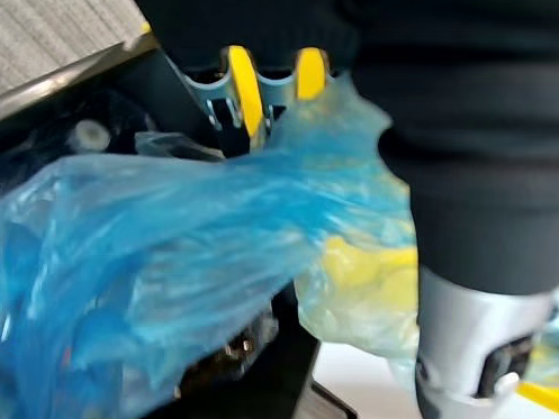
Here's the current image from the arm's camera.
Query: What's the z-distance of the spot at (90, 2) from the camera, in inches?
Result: about 26.3 inches
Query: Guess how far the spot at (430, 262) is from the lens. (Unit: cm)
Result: about 7.6 centimeters
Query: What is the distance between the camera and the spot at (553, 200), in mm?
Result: about 50 millimeters
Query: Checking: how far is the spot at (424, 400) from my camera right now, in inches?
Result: about 3.9 inches
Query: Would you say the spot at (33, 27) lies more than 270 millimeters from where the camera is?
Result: yes
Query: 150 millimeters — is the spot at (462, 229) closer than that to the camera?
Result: yes
